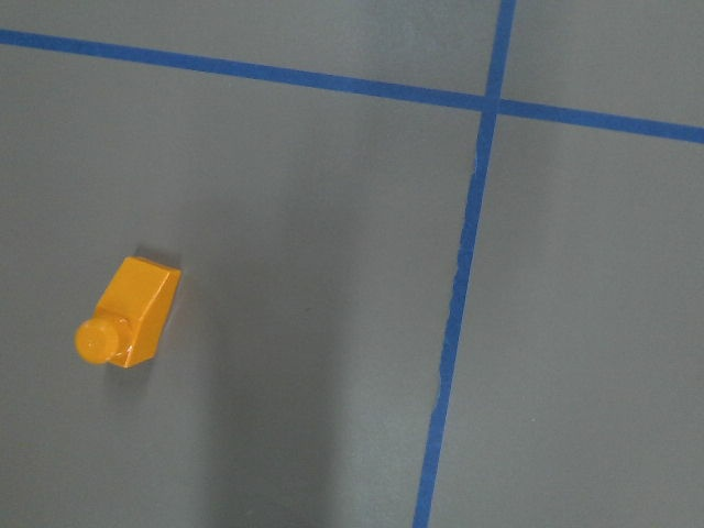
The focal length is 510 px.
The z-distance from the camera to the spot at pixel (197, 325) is 0.344 meters.
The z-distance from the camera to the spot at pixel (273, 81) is 0.339 meters.
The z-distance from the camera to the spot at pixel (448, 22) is 0.332 meters.
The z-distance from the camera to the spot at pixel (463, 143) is 0.333 meters.
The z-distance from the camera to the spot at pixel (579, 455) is 0.332 meters.
